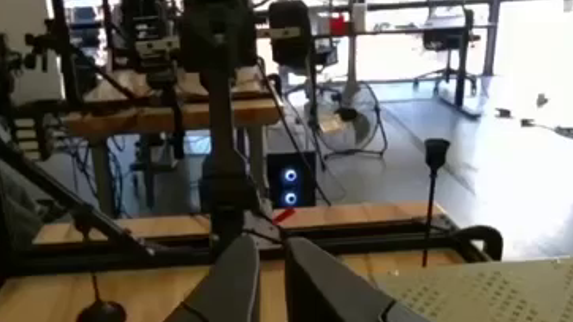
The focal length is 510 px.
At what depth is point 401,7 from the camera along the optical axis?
4.432 metres

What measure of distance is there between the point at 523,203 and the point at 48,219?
267.1 centimetres

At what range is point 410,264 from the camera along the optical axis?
81.3cm

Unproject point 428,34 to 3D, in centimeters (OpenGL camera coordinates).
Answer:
(114.6, 103.2, -441.3)

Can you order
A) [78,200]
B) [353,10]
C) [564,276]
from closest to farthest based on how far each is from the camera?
1. [564,276]
2. [78,200]
3. [353,10]

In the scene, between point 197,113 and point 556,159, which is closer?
point 197,113

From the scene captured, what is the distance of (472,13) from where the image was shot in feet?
14.589

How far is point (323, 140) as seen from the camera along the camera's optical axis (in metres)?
3.701

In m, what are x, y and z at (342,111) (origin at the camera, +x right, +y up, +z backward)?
(0.374, 0.332, -3.614)

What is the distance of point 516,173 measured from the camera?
133.28 inches

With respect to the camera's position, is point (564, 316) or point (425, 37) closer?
point (564, 316)

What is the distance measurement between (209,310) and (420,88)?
4.929 metres

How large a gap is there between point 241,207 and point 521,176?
2935mm

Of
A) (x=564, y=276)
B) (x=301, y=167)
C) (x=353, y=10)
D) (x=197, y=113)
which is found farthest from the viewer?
(x=353, y=10)

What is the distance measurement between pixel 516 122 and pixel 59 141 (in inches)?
141.53

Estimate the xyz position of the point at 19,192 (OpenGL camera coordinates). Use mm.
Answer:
(-438, -52, -810)

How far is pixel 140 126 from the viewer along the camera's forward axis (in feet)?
5.643

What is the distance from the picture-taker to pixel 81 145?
1962mm

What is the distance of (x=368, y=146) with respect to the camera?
383.1cm

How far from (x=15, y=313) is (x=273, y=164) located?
1770mm

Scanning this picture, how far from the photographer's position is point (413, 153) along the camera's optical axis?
3785 millimetres

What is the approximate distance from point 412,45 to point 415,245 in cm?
385.2

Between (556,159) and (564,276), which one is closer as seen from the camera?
(564,276)
